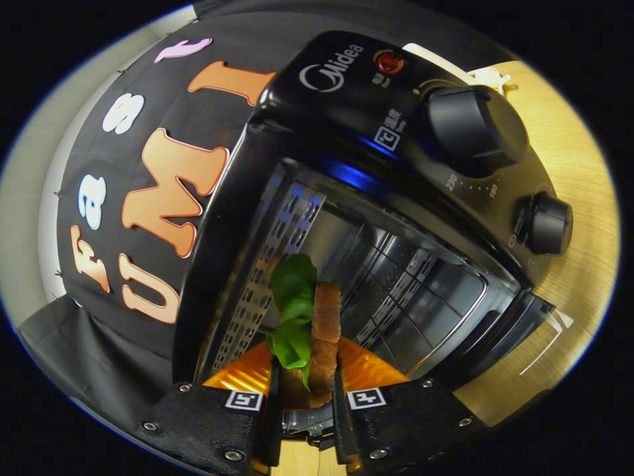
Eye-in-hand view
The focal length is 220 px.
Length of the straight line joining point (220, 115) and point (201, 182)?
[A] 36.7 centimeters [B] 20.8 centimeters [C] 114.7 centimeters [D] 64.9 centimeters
[B]
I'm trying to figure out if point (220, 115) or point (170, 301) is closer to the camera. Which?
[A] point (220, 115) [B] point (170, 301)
[A]
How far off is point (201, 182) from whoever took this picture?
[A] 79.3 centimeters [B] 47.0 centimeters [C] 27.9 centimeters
[B]
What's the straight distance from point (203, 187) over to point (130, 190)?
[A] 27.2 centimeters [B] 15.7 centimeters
[A]
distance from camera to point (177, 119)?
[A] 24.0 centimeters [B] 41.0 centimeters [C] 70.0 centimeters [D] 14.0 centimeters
[B]
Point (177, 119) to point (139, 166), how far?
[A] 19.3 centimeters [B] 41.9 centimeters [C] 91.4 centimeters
[A]
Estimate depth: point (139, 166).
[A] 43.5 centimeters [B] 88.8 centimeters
[A]
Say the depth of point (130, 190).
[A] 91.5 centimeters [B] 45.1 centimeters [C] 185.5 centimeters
[B]
